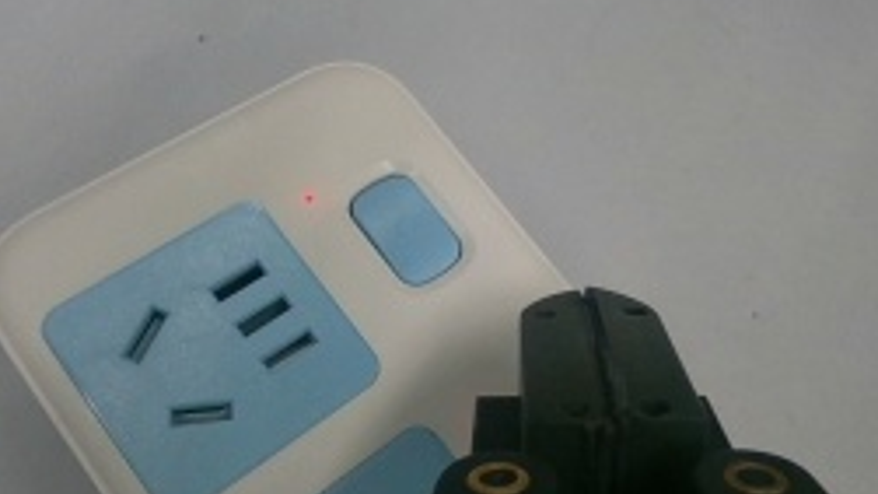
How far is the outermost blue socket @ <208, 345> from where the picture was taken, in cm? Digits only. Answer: 10.6
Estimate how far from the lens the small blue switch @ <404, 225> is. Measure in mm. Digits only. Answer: 118
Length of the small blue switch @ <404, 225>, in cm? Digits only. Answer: 1.8
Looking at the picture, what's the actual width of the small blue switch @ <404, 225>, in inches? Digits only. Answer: 0.5
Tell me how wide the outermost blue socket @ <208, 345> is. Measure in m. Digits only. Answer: 0.034
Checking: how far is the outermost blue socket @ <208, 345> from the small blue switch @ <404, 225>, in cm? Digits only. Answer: 3.4
